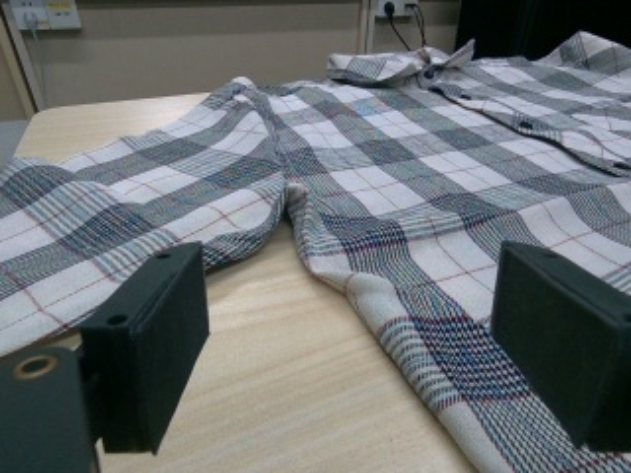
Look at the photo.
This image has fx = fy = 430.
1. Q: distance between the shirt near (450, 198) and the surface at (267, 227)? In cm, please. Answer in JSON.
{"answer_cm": 11.8}
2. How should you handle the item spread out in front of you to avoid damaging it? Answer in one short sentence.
Pinch a fold of the cloth gently and lift slowly so it doesn't snag or tear.
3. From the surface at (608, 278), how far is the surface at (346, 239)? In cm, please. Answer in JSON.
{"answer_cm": 12.4}
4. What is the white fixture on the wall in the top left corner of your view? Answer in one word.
Outlet
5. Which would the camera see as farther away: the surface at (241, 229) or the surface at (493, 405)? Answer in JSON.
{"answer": "surface at (241, 229)"}
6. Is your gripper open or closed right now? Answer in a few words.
It is open.
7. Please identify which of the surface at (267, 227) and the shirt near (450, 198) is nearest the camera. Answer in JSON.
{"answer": "surface at (267, 227)"}
